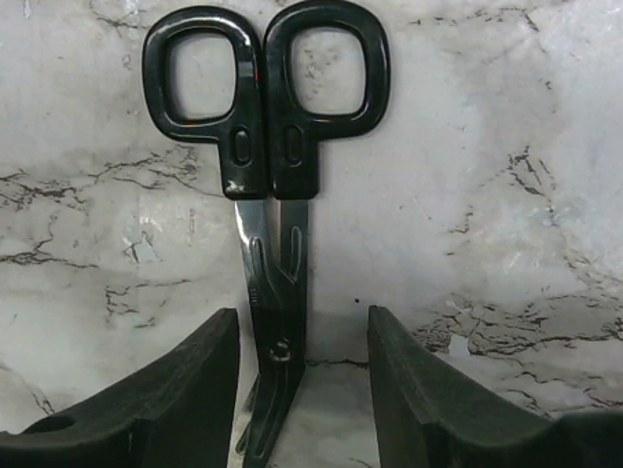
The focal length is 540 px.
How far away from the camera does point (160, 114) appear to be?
0.465 ft

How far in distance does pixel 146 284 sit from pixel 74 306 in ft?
0.082

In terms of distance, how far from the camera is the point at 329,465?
0.166 meters

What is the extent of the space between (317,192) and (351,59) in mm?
34

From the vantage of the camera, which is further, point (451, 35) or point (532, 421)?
point (451, 35)

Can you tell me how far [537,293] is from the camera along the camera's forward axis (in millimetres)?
143

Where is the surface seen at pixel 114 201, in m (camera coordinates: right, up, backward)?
(-0.055, 0.009, -0.153)

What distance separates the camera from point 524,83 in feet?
0.428

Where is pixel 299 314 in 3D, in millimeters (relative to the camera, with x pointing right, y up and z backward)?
(-3, -23, -151)

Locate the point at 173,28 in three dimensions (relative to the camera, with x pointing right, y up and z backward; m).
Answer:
(-0.034, 0.051, -0.136)

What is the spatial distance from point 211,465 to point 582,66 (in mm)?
122

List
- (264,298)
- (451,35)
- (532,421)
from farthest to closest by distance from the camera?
(264,298) > (451,35) > (532,421)

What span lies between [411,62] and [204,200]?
0.065 metres

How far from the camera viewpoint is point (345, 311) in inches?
5.97

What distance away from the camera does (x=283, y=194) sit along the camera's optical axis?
14.2cm

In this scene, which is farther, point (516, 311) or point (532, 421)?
point (516, 311)

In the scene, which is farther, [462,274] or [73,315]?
[73,315]

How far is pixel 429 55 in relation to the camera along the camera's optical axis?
13.2cm

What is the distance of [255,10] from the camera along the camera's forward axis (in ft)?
0.444

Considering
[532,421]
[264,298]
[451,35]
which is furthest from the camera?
[264,298]

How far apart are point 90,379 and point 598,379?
15.2 centimetres

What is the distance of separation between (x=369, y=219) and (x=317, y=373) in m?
0.049

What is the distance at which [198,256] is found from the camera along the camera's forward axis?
0.154 metres
